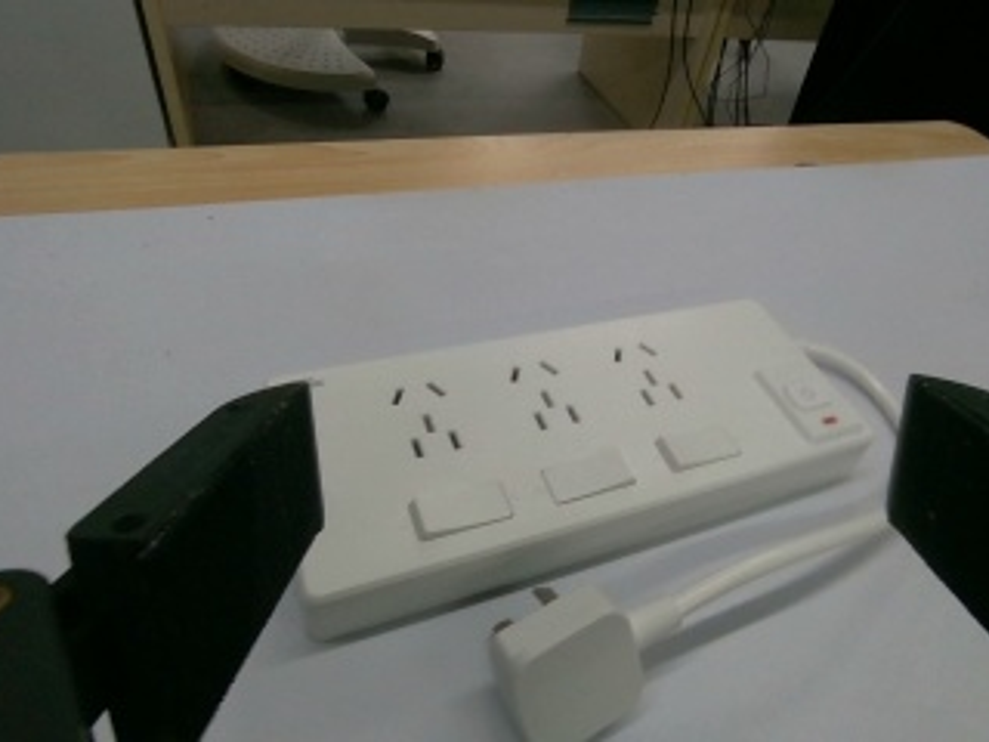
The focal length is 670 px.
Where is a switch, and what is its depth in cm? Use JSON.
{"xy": [449, 508], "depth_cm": 20.2}
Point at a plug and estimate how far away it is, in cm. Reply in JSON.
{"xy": [570, 669], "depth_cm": 17.1}
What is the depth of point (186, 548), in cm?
6.7
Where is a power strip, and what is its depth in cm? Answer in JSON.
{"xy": [533, 452], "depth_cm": 22.5}
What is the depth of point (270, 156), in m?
0.412
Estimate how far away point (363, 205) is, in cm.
35.3
